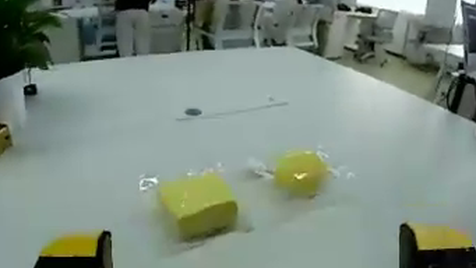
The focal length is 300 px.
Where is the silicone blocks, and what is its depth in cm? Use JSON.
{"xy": [198, 204], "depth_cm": 33.7}
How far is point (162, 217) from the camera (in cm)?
36.0
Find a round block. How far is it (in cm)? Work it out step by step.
Pixel: (302, 172)
Edges: (277, 160), (323, 184)
Apparent span = √((323 - 277)² + (184 - 160)²) = 52 px
Actual span ≈ 8.1 cm
Distance = focal length · actual span / apparent span = 300 · 8.1 / 52 = 46.7 cm
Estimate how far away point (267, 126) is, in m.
0.636
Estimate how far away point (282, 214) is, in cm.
38.6
